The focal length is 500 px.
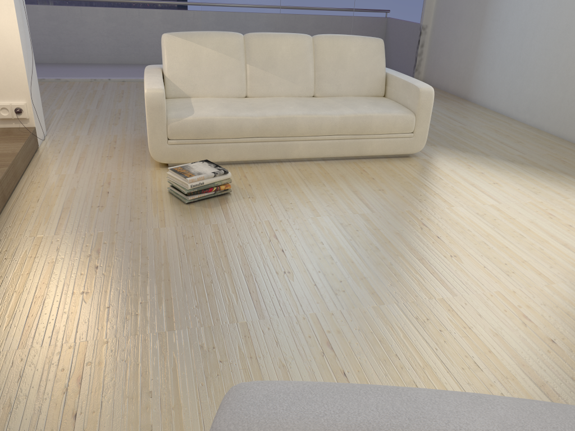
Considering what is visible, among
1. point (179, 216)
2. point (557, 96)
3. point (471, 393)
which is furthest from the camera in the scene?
point (557, 96)

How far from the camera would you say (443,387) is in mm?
1747

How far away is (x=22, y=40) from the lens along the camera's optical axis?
11.5 feet

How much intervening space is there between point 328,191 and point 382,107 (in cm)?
103

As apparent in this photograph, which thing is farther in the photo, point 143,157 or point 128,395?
point 143,157

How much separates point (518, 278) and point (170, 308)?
65.2 inches

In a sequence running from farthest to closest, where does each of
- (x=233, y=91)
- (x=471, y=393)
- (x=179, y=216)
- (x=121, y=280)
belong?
1. (x=233, y=91)
2. (x=179, y=216)
3. (x=121, y=280)
4. (x=471, y=393)

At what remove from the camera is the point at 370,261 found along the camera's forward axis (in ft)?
8.22

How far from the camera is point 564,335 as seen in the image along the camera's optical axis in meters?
2.05

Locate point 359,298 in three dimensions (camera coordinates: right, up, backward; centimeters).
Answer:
(32, -37, -221)

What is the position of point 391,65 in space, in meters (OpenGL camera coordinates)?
(1.46, 2.11, -7.01)

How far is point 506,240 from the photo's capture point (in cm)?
279

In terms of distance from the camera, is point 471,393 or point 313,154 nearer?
point 471,393

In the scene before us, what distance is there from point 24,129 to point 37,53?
3.82 meters

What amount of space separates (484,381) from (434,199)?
167cm

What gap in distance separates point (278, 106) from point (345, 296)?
1.96m

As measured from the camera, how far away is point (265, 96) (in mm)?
4058

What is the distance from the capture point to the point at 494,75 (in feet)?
18.6

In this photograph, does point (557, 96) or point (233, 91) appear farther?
point (557, 96)

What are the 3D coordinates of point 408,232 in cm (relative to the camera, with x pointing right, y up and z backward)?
(69, -10, -282)

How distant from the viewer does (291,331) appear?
1.98 metres

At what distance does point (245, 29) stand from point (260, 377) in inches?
214

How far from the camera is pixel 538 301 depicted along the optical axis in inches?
89.0
